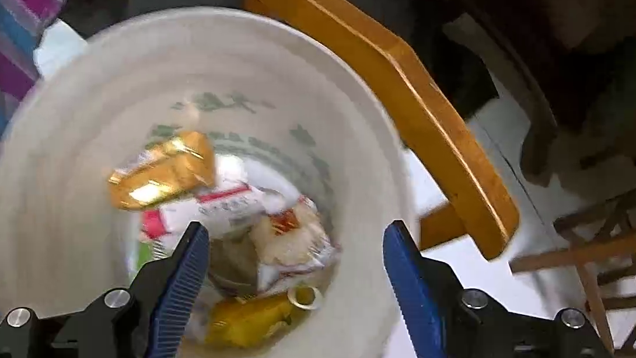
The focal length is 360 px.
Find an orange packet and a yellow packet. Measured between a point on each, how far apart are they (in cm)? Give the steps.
Orange packet: at (163, 169), depth ≈ 32.1 cm
Yellow packet: at (251, 315), depth ≈ 29.2 cm
Difference across the image ≈ 15.4 cm
Depth difference = 32.1 - 29.2 = 2.9 cm
Straight-line distance = √(difference across the image² + depth difference²) = √(15.4² + 2.9²) = 15.7 cm
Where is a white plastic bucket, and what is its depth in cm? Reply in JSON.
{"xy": [63, 100], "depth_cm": 20.3}
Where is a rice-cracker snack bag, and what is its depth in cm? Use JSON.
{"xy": [291, 245], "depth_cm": 29.9}
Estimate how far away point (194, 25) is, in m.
0.219
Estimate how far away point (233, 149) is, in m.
0.392
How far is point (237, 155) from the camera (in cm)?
40.0
